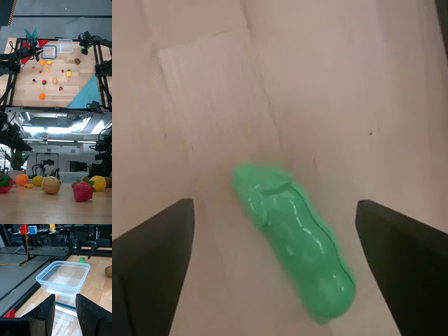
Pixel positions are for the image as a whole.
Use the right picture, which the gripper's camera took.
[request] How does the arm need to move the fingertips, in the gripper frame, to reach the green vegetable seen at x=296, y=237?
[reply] Right by 1.3 cm, down by 1.8 cm and forward by 1.6 cm.
